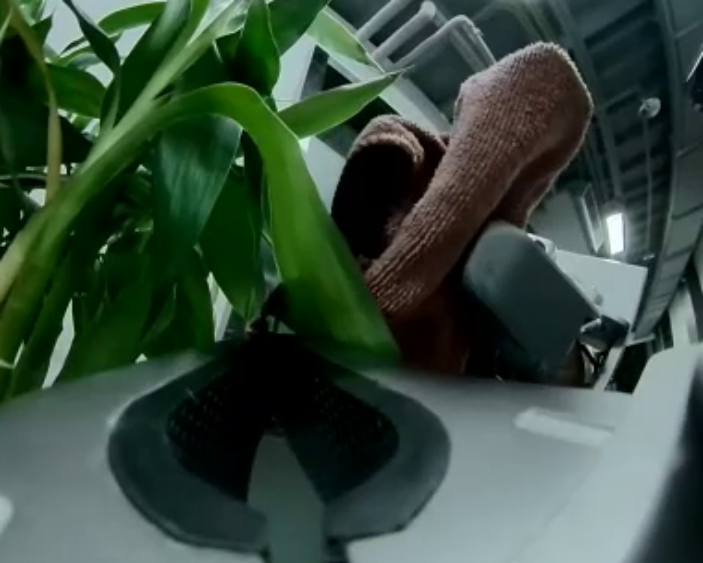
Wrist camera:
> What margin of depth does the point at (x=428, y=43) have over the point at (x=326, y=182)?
18.4 centimetres
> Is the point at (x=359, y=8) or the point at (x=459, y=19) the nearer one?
the point at (x=459, y=19)
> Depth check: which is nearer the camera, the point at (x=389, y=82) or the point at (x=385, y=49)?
the point at (x=389, y=82)
